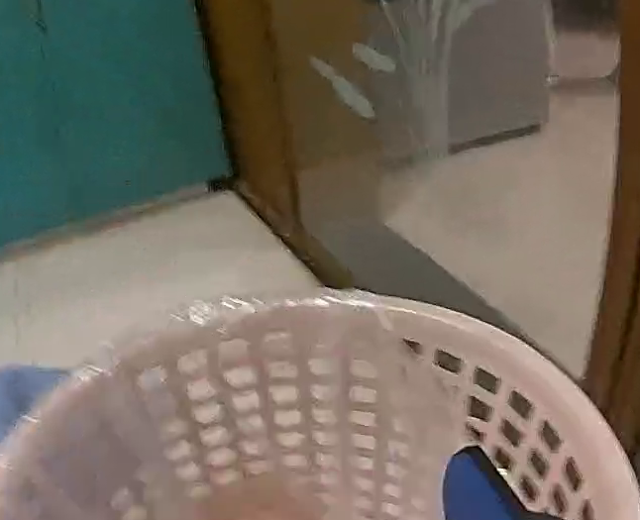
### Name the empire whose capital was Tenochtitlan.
the Aztec Empire

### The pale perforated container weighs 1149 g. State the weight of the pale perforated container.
The pale perforated container weighs 1149 g.

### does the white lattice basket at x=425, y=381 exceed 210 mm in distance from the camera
Yes.

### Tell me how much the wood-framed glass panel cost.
I can't tell its cost from the photo.

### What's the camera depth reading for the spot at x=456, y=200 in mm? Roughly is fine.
~741 mm.

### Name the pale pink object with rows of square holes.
a plastic basket

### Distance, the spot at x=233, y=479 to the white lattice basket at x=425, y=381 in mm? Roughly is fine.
~146 mm.

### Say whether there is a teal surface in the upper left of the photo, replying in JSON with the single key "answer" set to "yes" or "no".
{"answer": "yes"}

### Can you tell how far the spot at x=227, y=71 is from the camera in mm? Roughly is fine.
~1483 mm.

